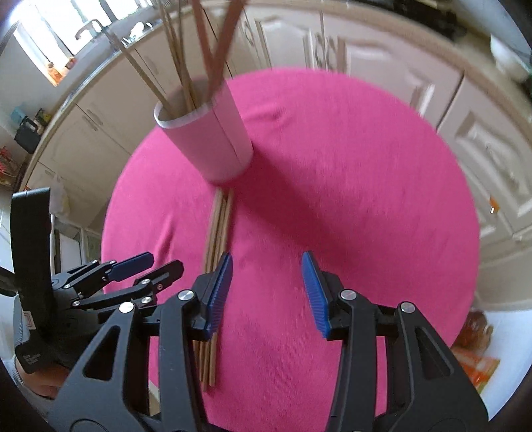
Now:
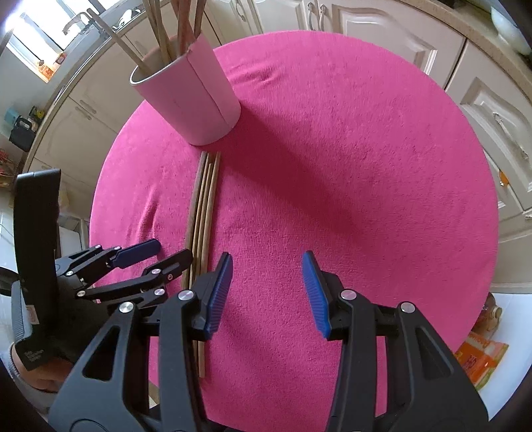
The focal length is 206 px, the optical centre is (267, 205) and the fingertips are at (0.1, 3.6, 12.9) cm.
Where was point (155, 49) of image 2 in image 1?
[178, 87]
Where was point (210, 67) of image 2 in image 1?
[231, 116]
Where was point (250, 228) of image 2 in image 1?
[261, 260]
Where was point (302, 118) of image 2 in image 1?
[308, 162]
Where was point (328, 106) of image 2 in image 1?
[331, 152]
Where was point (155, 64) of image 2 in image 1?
[176, 102]
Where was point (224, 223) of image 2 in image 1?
[238, 255]
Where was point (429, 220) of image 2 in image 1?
[415, 254]
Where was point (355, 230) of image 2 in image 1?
[350, 263]
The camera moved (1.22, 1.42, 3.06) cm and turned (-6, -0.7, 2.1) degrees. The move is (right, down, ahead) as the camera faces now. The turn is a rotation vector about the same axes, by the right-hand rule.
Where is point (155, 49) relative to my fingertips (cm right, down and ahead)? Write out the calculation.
Match in image 1: (178, 87)
Lens distortion: too large to triangulate
Depth by eye ≈ 13.9 cm
Right of the camera ≈ -11.4 cm
Down from the camera ≈ -15.8 cm
Offset = (right, down, depth) − fingertips = (-11.4, -15.8, 13.9) − (0.1, 3.6, 12.9) = (-11.5, -19.4, 1.0) cm
Between the fingers? no
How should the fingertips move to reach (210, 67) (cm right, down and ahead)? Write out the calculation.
Match in image 1: (231, 116)
Lens distortion: too large to triangulate
Depth by eye ≈ 14.3 cm
Right of the camera ≈ -4.9 cm
Down from the camera ≈ -11.9 cm
Offset = (right, down, depth) − fingertips = (-4.9, -11.9, 14.3) − (0.1, 3.6, 12.9) = (-5.0, -15.5, 1.4) cm
Between the fingers? no
